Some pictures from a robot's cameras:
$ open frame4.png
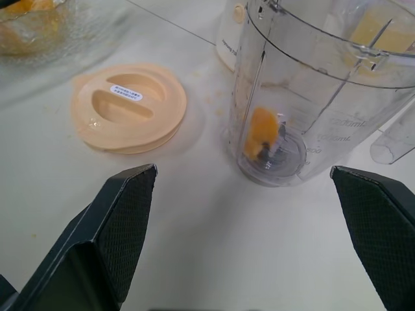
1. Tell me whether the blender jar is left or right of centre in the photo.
Right
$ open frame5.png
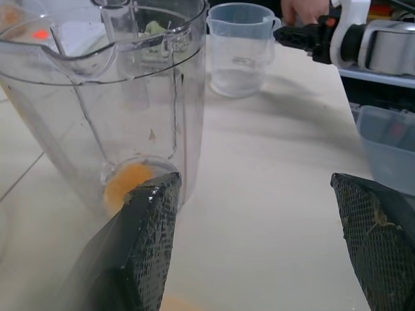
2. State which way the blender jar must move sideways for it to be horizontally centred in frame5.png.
Right
